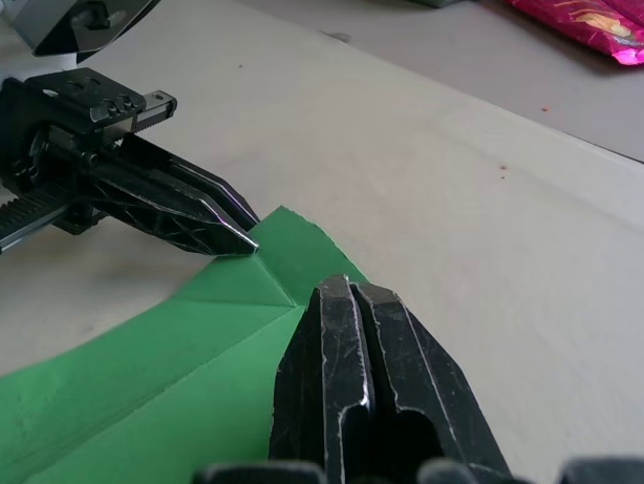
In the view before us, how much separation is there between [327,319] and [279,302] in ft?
0.309

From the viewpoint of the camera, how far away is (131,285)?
0.176 metres

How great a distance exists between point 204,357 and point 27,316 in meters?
0.082

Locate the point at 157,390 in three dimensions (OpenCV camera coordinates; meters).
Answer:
(-0.056, 0.050, 0.138)

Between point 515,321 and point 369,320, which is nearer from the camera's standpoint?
point 369,320

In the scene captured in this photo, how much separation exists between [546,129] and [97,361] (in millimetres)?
277

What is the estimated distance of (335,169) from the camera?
0.237 meters

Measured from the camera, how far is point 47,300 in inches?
6.77

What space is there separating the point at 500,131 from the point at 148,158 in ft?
0.685

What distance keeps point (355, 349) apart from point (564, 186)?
0.206m

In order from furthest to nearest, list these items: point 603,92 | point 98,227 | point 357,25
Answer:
point 357,25
point 603,92
point 98,227

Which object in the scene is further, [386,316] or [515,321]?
[515,321]

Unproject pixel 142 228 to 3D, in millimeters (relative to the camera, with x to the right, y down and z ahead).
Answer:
(-75, -6, 170)

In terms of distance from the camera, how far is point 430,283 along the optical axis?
17.7 centimetres

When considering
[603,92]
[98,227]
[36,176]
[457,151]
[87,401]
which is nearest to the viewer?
[87,401]

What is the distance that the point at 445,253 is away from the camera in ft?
0.622

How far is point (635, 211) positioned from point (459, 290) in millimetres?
111

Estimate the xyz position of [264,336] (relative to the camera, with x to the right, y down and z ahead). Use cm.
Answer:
(-2.1, 3.5, 15.2)

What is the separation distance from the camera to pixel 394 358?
65 mm

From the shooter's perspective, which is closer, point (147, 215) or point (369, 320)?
point (369, 320)

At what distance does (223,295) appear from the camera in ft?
0.551

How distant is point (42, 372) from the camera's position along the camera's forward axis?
14.8 cm

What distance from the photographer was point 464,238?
0.196 m
